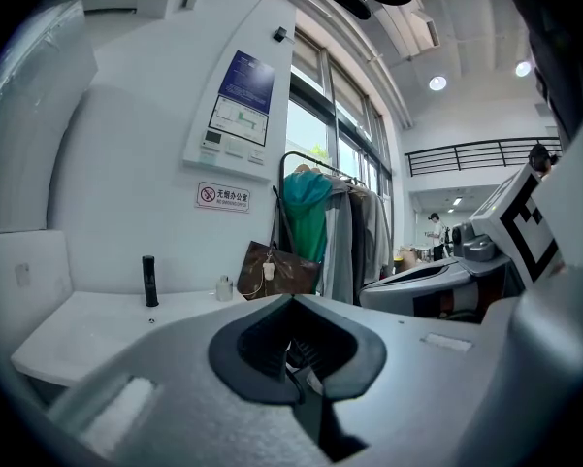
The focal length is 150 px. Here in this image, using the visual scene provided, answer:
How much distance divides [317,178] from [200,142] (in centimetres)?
60.6

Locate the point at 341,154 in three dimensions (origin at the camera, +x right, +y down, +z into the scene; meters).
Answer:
(0.698, -1.074, 1.795)

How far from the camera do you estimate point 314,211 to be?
2.582 ft

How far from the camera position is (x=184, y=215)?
51.4 centimetres

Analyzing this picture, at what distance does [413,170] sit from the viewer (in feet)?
11.733

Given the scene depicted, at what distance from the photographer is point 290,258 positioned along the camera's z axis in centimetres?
69.0

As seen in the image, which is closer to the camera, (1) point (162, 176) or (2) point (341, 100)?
(1) point (162, 176)

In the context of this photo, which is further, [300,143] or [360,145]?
[360,145]

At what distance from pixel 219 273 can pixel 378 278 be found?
1.046 meters

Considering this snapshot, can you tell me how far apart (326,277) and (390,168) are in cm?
389.9

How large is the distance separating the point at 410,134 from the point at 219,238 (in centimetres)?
610.4

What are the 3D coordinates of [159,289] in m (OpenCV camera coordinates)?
(-0.519, 0.230, 0.443)

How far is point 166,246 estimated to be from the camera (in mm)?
470

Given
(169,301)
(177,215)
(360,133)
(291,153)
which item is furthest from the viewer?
(360,133)

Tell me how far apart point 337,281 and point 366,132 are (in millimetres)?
3260

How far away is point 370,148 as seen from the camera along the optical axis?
7.287 feet

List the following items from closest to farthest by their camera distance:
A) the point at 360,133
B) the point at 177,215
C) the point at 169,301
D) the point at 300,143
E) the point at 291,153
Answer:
the point at 169,301
the point at 177,215
the point at 291,153
the point at 300,143
the point at 360,133

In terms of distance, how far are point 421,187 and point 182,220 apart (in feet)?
17.407

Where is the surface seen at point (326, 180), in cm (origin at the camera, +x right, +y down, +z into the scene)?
(19.4, -29.5, 76.8)

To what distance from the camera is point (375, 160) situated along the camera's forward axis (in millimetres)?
2519

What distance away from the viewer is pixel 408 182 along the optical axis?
3.602 metres

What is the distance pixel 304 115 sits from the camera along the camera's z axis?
4.490 feet

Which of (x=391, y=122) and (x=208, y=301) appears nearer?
(x=208, y=301)
